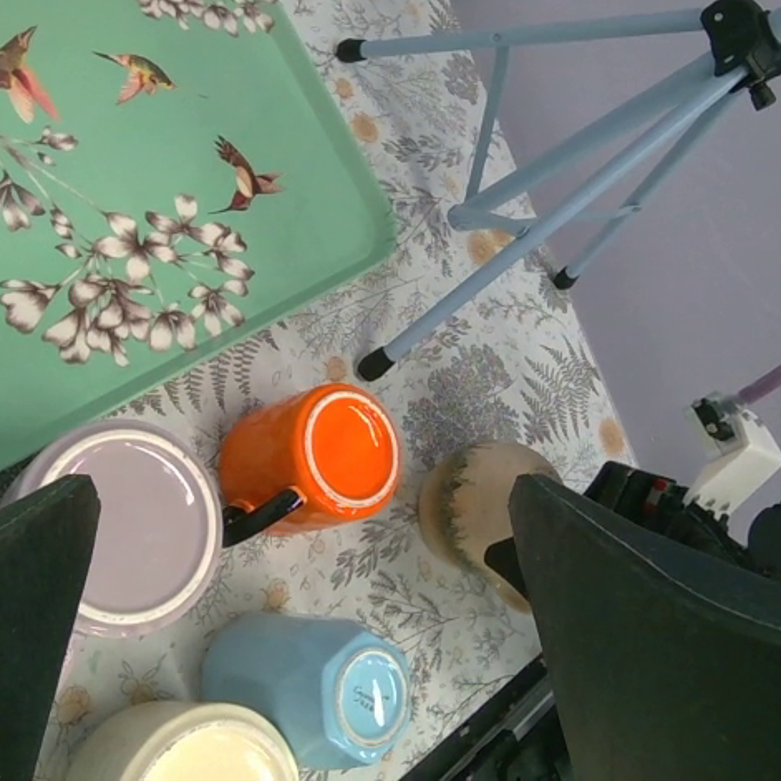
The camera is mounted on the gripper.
Question: In a vertically flipped version of this photo, is the mug handle on the right or left?
A) right
B) left
Answer: B

Question: If you swept your gaze across the photo from one side edge to the other, which edge, right or left, should you start from to reach the mug handle as late as possible?
A) right
B) left
Answer: A

Question: Would a line sliding down from the top of the photo reach the mug handle before the light blue mug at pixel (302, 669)?
A) yes
B) no
Answer: A

